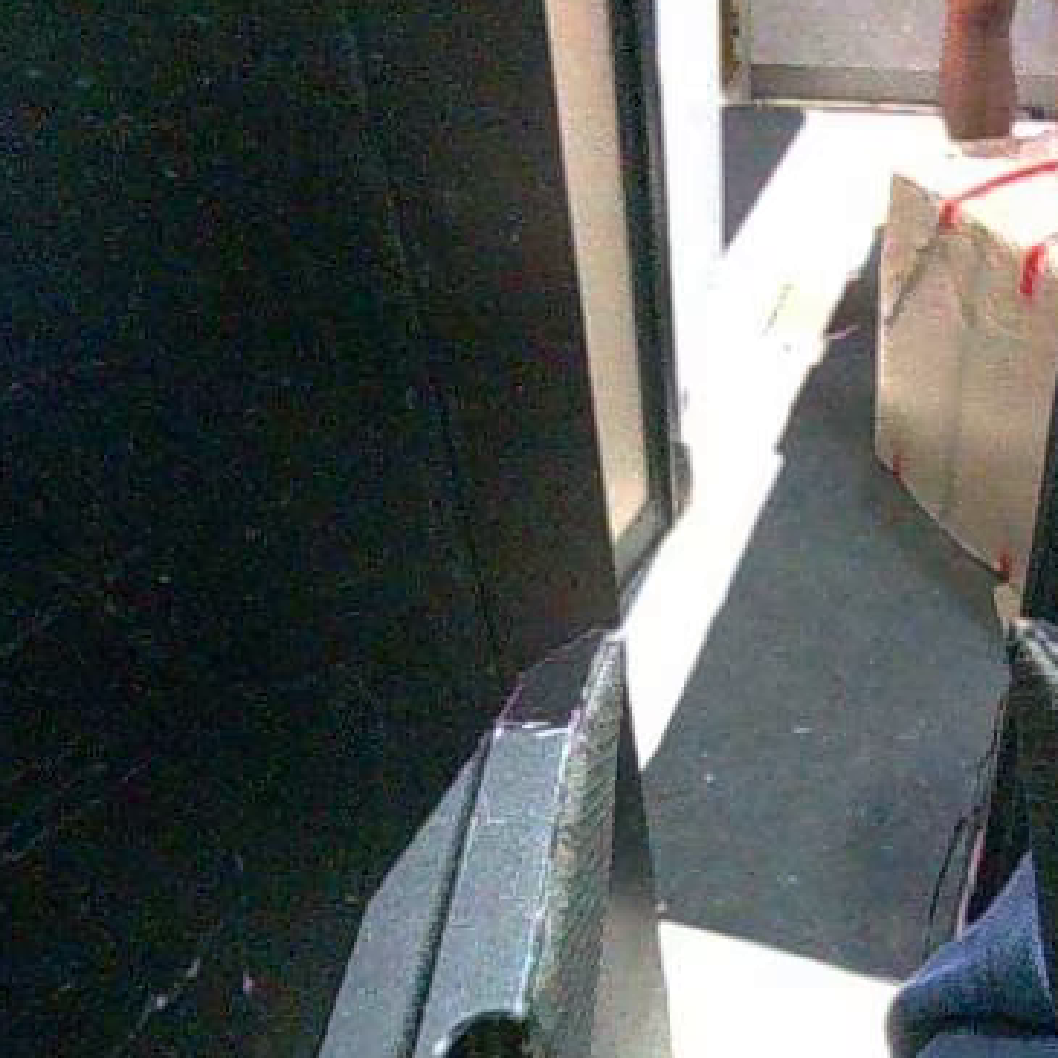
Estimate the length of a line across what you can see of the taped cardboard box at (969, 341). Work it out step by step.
Real size: about 36.5 cm
Opposite edges: (921, 502), (1027, 149)
Size in pixels = sqrt((1027 - 921)^2 + (502 - 149)^2) = 369 px
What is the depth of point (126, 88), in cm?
17.4
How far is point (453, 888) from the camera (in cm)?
7.5
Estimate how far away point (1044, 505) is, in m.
0.47
